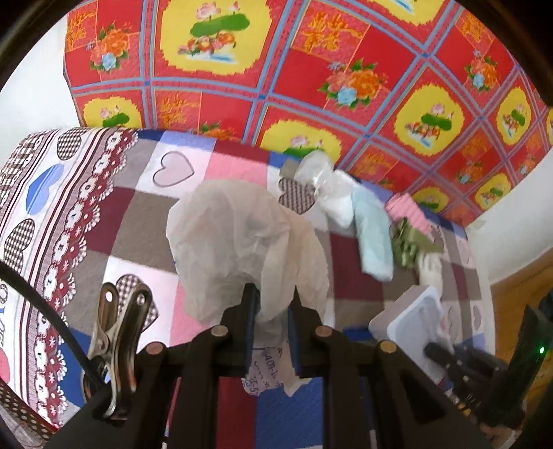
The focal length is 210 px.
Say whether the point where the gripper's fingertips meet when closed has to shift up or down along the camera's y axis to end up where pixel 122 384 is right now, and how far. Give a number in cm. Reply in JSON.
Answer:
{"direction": "down", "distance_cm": 1.9}

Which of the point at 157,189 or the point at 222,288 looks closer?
the point at 222,288

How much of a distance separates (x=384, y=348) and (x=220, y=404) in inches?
5.58

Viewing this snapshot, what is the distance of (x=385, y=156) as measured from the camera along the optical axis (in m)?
0.267

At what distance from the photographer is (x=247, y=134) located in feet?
0.863

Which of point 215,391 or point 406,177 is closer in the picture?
point 215,391

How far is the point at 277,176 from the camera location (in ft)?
0.840

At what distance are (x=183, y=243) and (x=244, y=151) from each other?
0.184 m

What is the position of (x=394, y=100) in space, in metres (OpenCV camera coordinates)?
(0.155, -0.166, 0.185)

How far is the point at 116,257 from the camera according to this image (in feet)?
0.526

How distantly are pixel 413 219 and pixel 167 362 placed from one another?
0.339 metres

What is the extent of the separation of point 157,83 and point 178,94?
3.4 cm

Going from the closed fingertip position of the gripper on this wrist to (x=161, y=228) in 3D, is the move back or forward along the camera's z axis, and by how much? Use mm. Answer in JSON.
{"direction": "forward", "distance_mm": 56}

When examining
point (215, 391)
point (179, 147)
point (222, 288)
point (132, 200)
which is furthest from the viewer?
point (179, 147)

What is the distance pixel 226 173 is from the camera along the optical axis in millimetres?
237

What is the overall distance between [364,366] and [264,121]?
0.269 m

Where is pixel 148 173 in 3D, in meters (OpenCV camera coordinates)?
(-0.138, -0.072, 0.209)

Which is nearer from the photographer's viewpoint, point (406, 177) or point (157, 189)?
point (157, 189)

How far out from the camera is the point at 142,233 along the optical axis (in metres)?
0.179

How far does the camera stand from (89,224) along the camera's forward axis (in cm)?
16.2

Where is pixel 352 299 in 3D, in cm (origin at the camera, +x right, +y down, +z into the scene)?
(9.1, 6.7, 20.6)

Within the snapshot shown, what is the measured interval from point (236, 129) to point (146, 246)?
186mm

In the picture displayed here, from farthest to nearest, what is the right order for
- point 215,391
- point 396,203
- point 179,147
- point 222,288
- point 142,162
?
point 396,203 > point 179,147 > point 142,162 > point 222,288 > point 215,391

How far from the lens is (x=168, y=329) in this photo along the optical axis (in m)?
0.149

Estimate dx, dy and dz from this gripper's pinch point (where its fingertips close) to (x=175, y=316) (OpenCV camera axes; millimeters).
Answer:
(-76, 32, 25)

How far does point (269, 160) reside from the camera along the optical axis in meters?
0.266

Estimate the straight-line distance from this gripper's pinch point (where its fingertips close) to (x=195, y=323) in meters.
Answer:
0.076
